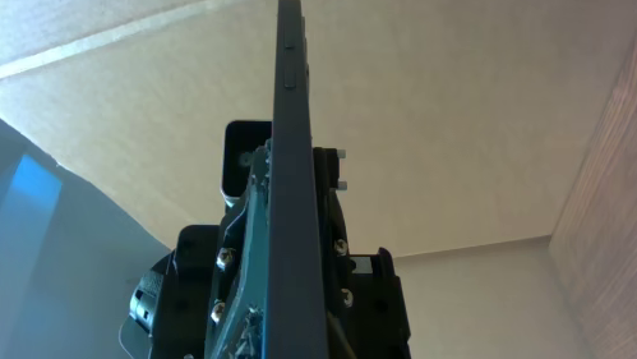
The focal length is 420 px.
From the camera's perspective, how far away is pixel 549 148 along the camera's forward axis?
24.90 inches

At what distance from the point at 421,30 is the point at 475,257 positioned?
661mm

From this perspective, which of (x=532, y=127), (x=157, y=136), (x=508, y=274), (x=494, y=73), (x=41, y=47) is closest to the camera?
(x=41, y=47)

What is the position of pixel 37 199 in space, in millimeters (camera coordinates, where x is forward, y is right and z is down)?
(2008, -1407, 102)

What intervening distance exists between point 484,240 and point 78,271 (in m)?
1.966

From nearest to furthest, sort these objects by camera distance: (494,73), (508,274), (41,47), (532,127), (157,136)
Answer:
1. (41,47)
2. (494,73)
3. (157,136)
4. (532,127)
5. (508,274)

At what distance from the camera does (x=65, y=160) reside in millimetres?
579

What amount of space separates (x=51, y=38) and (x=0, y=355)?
1.836 m

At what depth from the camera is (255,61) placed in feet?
1.528

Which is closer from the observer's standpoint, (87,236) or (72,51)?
(72,51)

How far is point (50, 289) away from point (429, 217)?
190.1 centimetres

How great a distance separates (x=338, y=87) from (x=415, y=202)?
0.312 meters

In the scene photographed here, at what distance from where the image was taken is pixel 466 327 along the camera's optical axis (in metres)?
0.891

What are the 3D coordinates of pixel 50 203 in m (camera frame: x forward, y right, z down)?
(2.053, -1.371, 0.124)

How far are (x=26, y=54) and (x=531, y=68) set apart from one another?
575 mm

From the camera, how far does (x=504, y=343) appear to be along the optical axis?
2.831 feet

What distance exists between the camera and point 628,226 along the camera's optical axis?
22.56 inches

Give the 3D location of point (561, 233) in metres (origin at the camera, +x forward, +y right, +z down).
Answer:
(0.823, 0.473, 0.105)

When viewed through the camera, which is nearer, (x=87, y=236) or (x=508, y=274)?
(x=508, y=274)

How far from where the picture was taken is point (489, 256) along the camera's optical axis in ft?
3.132

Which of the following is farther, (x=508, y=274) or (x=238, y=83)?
(x=508, y=274)

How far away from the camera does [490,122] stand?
1.891 ft

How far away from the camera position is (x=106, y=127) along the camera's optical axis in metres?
0.532
